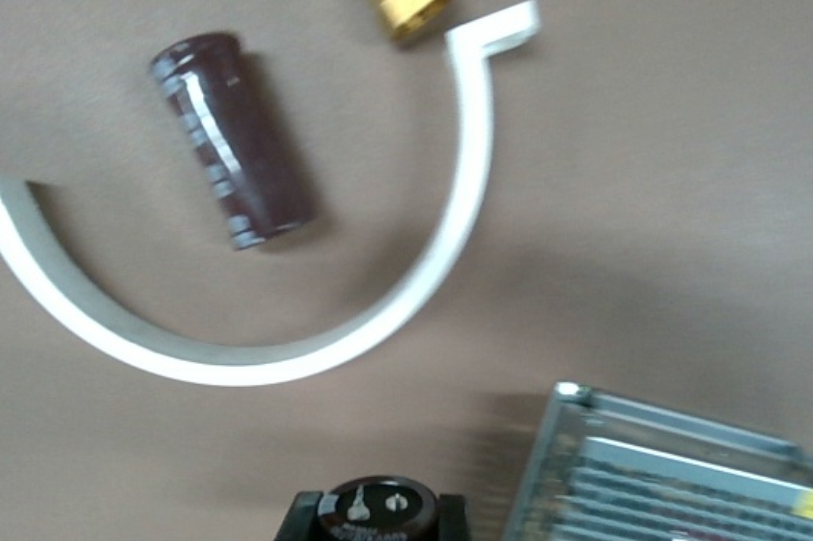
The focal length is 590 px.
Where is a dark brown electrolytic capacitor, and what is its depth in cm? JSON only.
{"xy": [213, 89], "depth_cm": 17.6}
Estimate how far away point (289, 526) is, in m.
0.141
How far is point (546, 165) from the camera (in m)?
0.208
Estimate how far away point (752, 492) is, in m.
0.198
